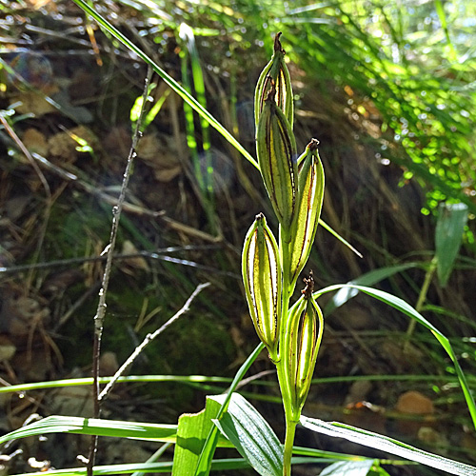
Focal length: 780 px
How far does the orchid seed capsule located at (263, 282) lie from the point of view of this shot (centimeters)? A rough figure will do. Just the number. 12
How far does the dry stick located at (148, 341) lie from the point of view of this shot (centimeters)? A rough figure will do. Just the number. 15
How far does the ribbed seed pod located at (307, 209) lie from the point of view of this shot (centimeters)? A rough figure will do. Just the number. 12
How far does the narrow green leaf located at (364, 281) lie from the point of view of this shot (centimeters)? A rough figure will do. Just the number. 21
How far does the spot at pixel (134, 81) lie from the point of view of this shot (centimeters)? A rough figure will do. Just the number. 27
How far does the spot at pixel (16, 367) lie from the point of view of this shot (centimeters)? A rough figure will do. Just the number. 21
